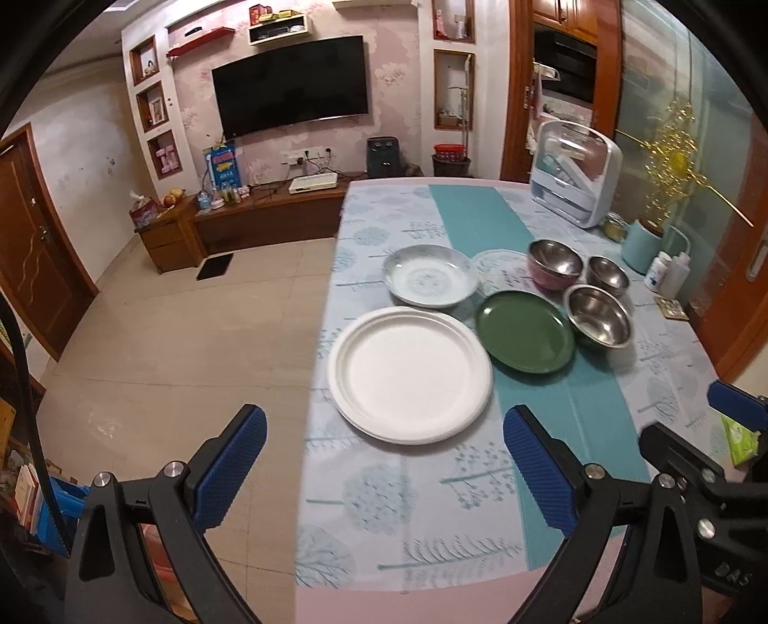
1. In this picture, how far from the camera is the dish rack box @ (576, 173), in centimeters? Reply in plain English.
The distance between the lens and the dish rack box @ (576, 173) is 62.1 cm.
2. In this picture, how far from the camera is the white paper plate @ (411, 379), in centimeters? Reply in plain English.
The distance between the lens and the white paper plate @ (411, 379) is 40.6 cm.
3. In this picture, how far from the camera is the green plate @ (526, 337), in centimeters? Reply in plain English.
The distance between the lens and the green plate @ (526, 337) is 43.8 cm.
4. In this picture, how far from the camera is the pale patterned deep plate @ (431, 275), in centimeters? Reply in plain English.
The distance between the lens and the pale patterned deep plate @ (431, 275) is 54.8 cm.
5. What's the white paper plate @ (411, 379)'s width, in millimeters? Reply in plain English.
The breadth of the white paper plate @ (411, 379) is about 231 mm.
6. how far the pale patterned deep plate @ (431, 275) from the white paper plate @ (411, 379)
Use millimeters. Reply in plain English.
Going straight from the pale patterned deep plate @ (431, 275) to the white paper plate @ (411, 379) covers 228 mm.
